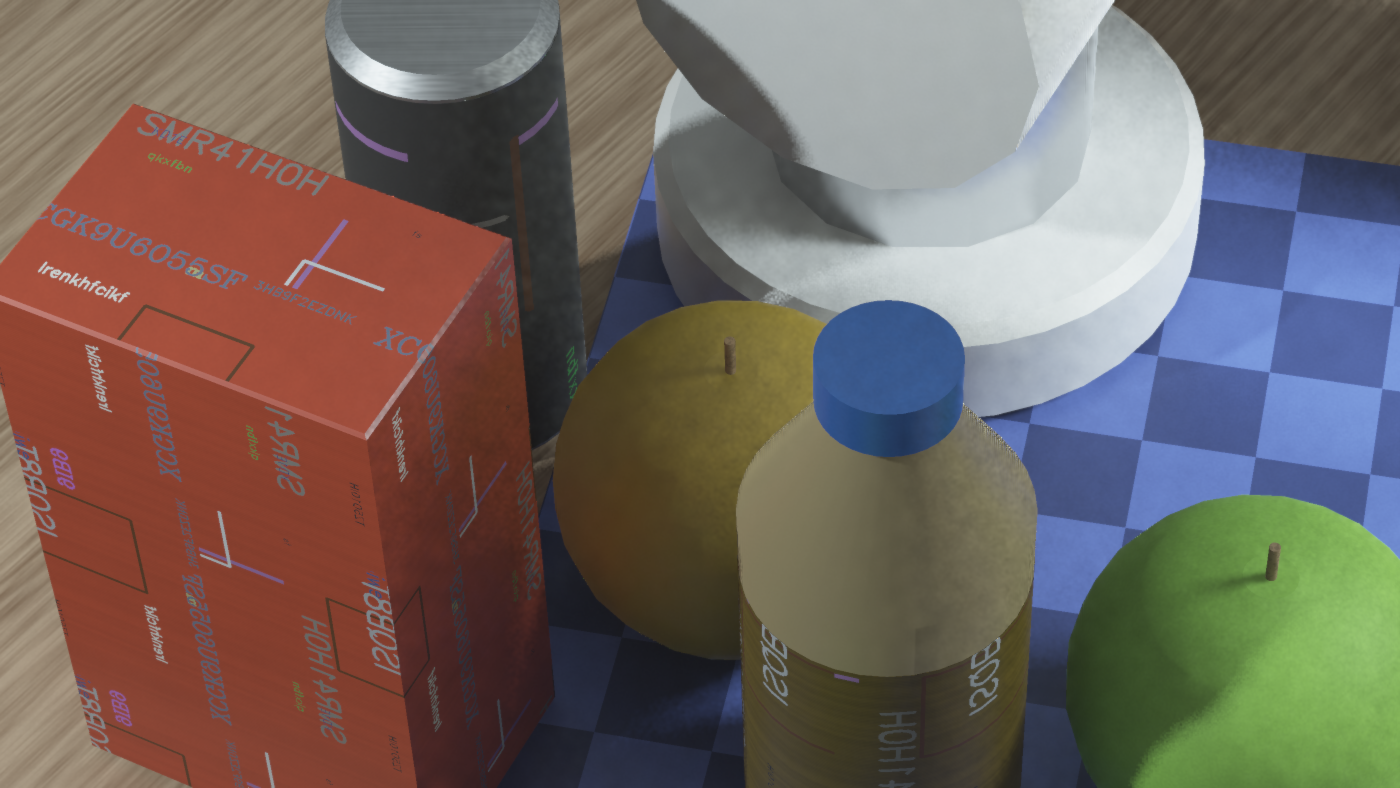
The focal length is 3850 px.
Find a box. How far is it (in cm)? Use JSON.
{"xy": [278, 469], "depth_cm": 77.3}
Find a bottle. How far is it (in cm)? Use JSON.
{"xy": [885, 573], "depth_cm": 77.3}
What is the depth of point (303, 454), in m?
0.765
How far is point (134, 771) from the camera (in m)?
0.895
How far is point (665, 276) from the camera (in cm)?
99.1
